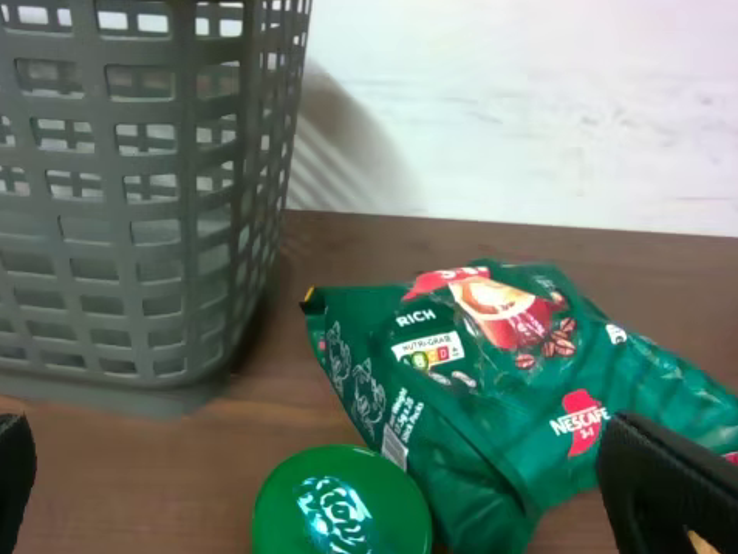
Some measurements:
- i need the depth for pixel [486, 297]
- Somewhere near 32.8 cm.
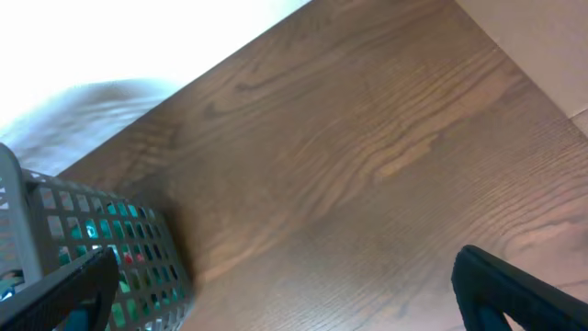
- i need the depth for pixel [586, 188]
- Somewhere near 39.6 cm.
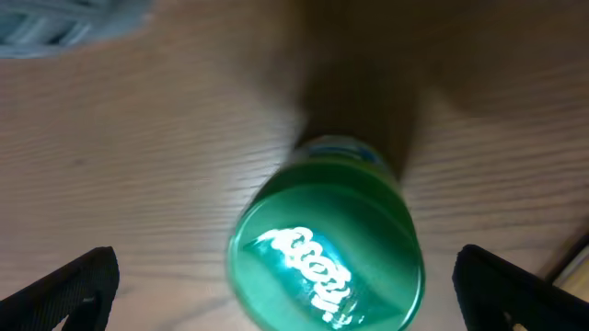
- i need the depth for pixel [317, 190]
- Somewhere near 8.9 cm.
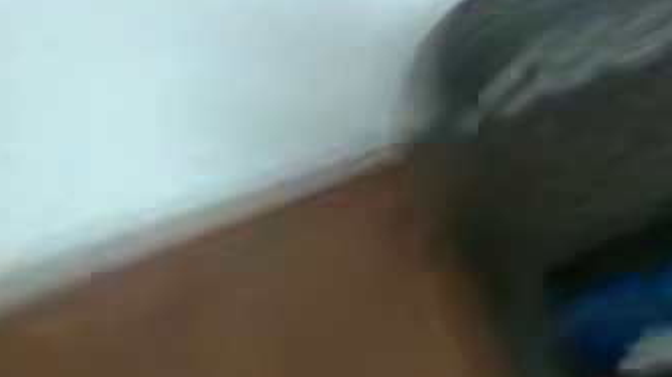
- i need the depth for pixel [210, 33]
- Somewhere near 51.8 cm.
